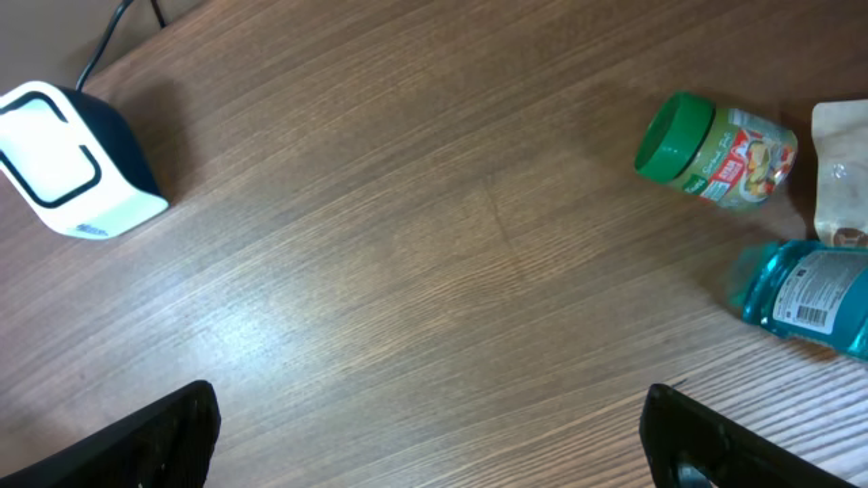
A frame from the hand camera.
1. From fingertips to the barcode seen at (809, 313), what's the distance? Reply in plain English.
The Euclidean distance from the gripper fingertips to the barcode seen at (809, 313) is 316 mm.
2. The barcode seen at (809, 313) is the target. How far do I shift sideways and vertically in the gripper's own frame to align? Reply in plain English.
To line the gripper up with the barcode seen at (809, 313) in its own frame, it should move 249 mm to the right and 91 mm down.
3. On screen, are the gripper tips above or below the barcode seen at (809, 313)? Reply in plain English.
In the frame, the gripper tips are below the barcode seen at (809, 313).
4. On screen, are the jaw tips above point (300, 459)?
Yes.
